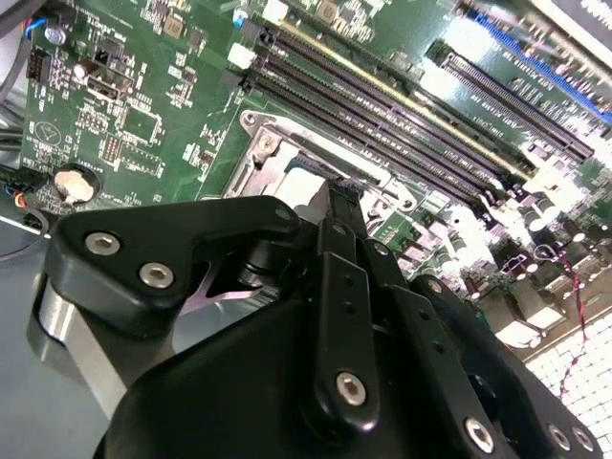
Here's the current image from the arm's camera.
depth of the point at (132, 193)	0.208 m
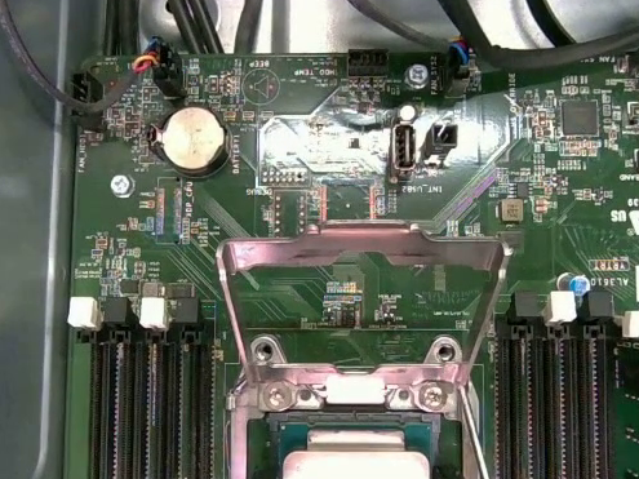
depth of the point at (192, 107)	0.164 m
